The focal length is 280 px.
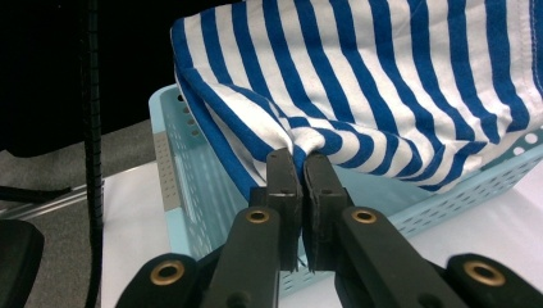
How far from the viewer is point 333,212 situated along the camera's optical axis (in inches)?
2.99

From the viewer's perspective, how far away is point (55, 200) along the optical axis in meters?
1.107

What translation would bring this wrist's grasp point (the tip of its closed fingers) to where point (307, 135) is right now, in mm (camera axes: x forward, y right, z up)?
(4, 7, 14)

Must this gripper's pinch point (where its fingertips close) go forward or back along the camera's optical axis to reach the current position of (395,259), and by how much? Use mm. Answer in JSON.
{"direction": "back", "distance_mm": 58}

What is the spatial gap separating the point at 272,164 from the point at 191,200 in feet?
0.499

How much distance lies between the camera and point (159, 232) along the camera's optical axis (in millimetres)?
263

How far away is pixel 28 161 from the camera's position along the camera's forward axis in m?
1.273

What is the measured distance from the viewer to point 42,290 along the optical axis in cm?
91.2

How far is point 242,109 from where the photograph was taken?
118 millimetres

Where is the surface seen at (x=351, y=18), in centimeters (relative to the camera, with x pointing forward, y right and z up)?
(14.3, 4.2, 6.9)

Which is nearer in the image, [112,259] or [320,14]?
[320,14]

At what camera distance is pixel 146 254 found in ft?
0.818

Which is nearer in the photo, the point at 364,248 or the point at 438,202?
the point at 364,248

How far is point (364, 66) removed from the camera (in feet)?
0.497

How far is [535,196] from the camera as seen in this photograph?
247 mm

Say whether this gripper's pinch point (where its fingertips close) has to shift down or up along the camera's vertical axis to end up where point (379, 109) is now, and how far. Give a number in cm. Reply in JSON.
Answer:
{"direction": "up", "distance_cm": 3.0}

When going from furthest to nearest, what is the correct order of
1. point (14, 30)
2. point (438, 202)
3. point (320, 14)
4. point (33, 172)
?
point (33, 172) > point (14, 30) > point (438, 202) > point (320, 14)

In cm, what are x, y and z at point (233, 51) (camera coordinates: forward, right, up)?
(14.4, -1.9, 5.3)

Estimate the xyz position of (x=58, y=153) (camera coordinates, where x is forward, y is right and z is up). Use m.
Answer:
(1.293, -0.997, 0.001)

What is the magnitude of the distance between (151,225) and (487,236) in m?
0.297

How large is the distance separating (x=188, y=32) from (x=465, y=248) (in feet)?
0.841

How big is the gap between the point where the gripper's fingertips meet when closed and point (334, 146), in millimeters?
22

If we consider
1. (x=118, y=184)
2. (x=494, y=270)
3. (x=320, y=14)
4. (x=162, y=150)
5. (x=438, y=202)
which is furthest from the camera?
(x=118, y=184)

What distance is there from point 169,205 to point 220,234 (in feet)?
0.278

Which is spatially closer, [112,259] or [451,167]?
[451,167]
